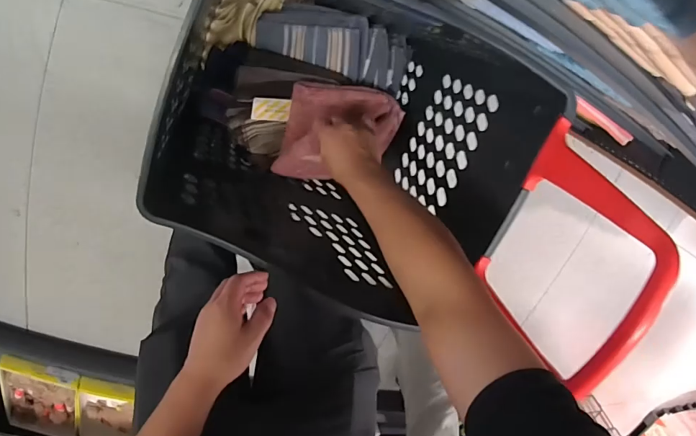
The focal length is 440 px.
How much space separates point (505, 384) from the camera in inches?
11.46

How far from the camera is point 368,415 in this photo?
1.914 ft

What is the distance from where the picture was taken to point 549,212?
150.7 centimetres

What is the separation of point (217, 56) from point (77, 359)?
145.3 cm

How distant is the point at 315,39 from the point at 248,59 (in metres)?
0.12

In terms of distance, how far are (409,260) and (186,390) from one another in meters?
0.25

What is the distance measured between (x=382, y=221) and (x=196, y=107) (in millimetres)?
536

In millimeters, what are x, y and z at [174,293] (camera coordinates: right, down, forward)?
(-273, 119, 656)

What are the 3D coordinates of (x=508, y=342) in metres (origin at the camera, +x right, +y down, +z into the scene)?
(0.126, 0.096, 0.319)

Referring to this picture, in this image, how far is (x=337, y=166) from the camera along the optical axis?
0.58 m

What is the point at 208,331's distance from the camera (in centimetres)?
41.9

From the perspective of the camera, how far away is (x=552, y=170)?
1.626ft

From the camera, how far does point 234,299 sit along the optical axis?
1.453ft

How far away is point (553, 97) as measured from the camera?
0.50 metres

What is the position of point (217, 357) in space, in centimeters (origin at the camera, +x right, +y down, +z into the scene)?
(-12.5, 13.5, 40.1)

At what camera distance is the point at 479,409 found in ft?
0.95

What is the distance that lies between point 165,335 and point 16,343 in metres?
1.37
